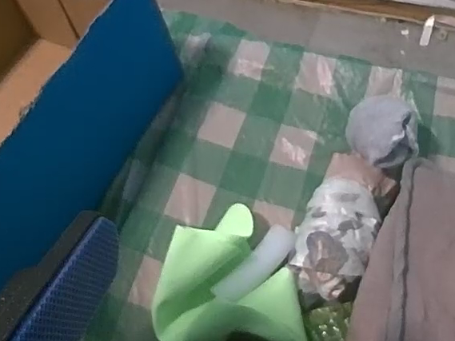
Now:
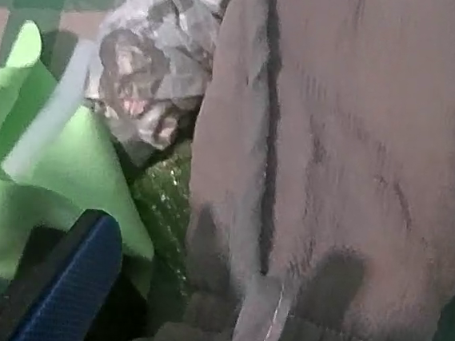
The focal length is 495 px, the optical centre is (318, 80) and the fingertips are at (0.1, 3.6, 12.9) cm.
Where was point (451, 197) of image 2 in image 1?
out of view
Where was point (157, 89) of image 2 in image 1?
[339, 269]
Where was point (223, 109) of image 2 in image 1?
[378, 288]
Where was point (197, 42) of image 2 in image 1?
[361, 247]
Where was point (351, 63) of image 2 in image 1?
[444, 272]
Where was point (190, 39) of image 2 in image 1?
[359, 245]
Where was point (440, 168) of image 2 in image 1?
out of view
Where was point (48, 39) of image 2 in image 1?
[245, 216]
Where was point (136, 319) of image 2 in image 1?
out of view
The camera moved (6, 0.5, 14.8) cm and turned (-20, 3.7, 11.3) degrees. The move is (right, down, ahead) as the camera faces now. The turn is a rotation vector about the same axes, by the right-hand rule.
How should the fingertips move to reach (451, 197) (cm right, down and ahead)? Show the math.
Match in image 1: out of view, so can't triangulate
Depth ≈ 13.6 cm
Right of the camera ≈ 3.8 cm
Down from the camera ≈ 3.4 cm
From the fingertips = (right, down, depth) - fingertips = (3.8, 3.4, 13.6) - (0.1, 3.6, 12.9) = (3.7, -0.2, 0.7) cm
Is that point where the fingertips would close? maybe
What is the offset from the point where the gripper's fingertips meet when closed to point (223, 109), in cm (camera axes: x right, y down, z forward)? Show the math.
Match in image 1: (378, 288)
Lens distortion: too large to triangulate
Depth ≈ 15.9 cm
Right of the camera = (x - centre x) * depth / focal length = (223 - 318) * 15.9 / 495 = -3.1 cm
Down from the camera = (y - centre y) * depth / focal length = (109 - 80) * 15.9 / 495 = 0.9 cm
From the fingertips = (right, down, depth) - fingertips = (-3.1, 0.9, 15.9) - (0.1, 3.6, 12.9) = (-3.2, -2.7, 3.0) cm
Is that point where the fingertips would close? no
